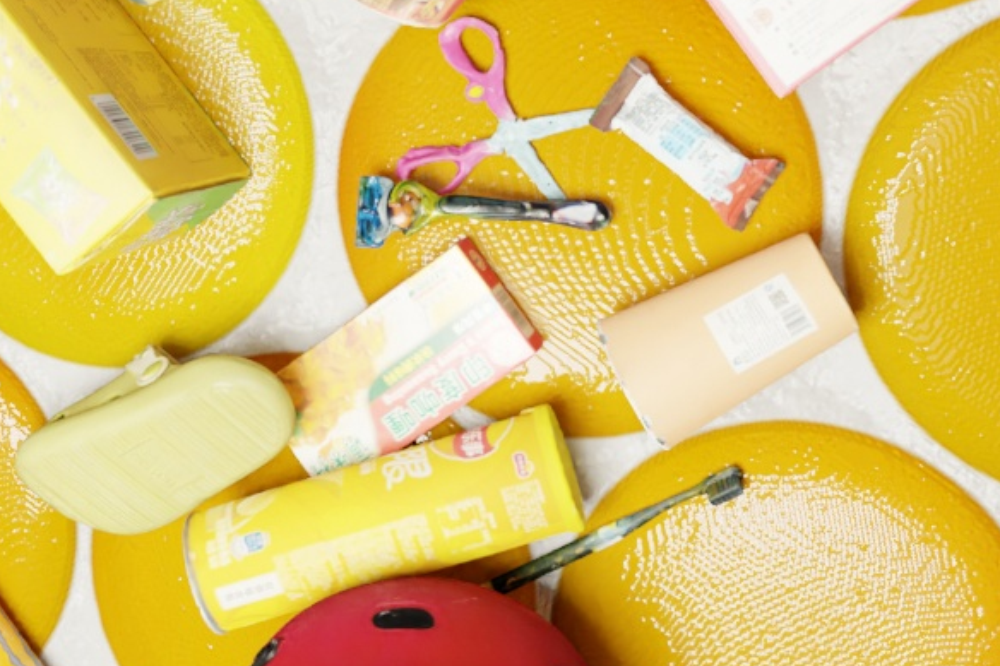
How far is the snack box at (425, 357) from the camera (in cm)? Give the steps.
Opposite edges: (290, 447), (508, 290)
True span across the view ≈ 15.4 cm
Span in the image = sqrt((508 - 290)^2 + (447 - 290)^2) = 269 px
Focal length ≈ 1570 px
Depth = focal length * true span / span in the image = 1570 * 15.4 / 269 = 89.9 cm
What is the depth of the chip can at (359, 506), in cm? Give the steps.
Opposite edges: (186, 575), (572, 463)
True span across the view ≈ 22.2 cm
Span in the image = sqrt((572 - 186)^2 + (575 - 463)^2) = 402 px
Depth = focal length * true span / span in the image = 1570 * 22.2 / 402 = 86.7 cm
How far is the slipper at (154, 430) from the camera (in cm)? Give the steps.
Opposite edges: (60, 513), (265, 367)
True span across the view ≈ 14.6 cm
Span in the image = sqrt((265 - 60)^2 + (513 - 367)^2) = 252 px
Depth = focal length * true span / span in the image = 1570 * 14.6 / 252 = 91.0 cm
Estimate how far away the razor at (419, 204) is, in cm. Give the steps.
Opposite edges: (355, 212), (610, 212)
True span across the view ≈ 14.1 cm
Span in the image = 610 - 355 = 255 px
Depth = focal length * true span / span in the image = 1570 * 14.1 / 255 = 86.8 cm
